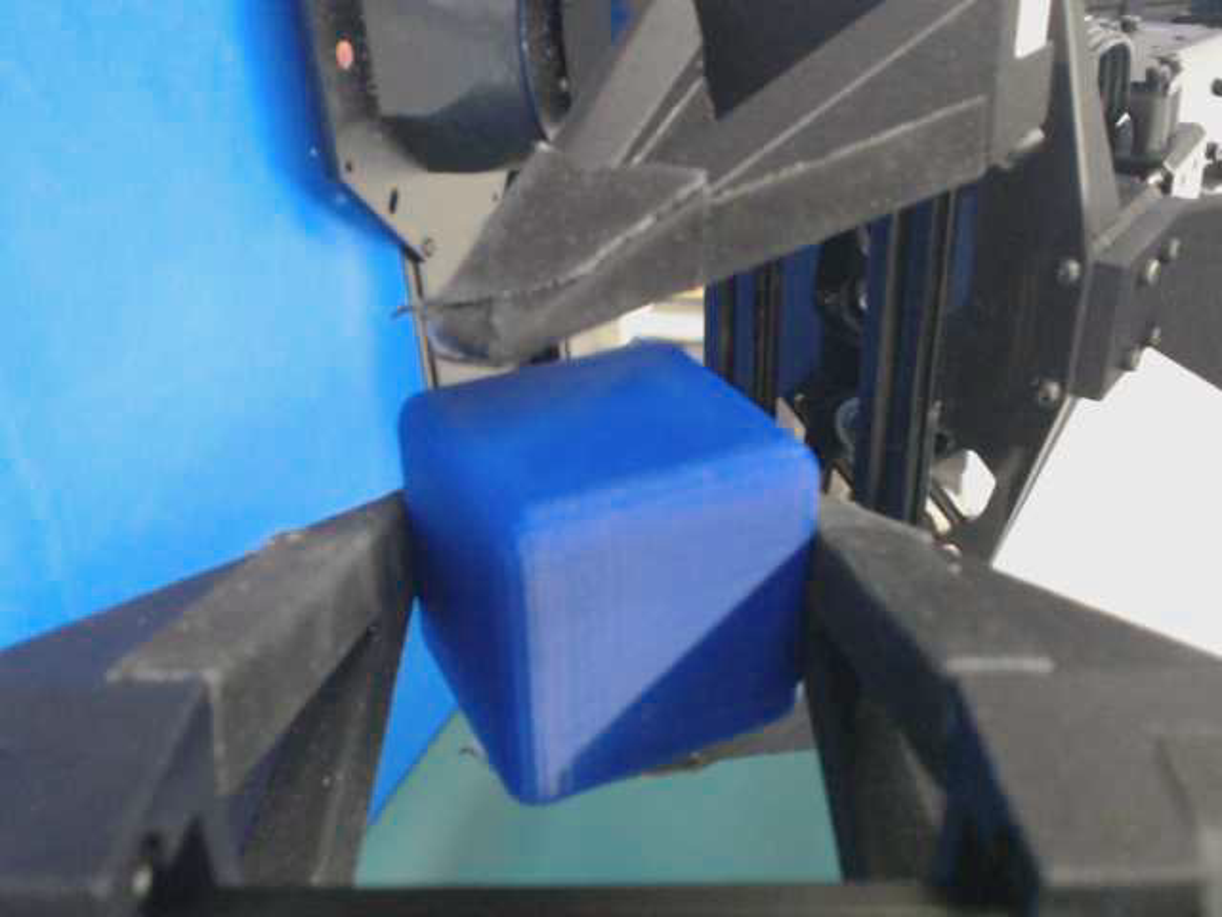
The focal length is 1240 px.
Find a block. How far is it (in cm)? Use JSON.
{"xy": [590, 554], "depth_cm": 12.6}
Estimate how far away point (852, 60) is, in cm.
14.3
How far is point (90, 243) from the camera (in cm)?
41.5
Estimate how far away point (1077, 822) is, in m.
0.078
